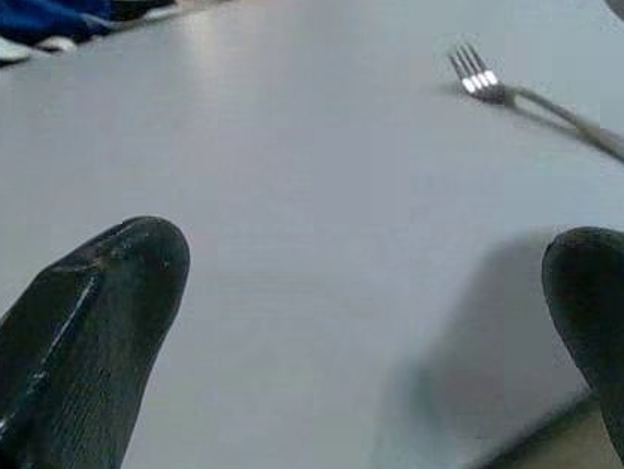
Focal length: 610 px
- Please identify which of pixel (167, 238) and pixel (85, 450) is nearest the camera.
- Pixel (85, 450)
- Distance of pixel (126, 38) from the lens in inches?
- 29.5 in
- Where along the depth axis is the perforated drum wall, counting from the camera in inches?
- Can't see any perforated drum wall
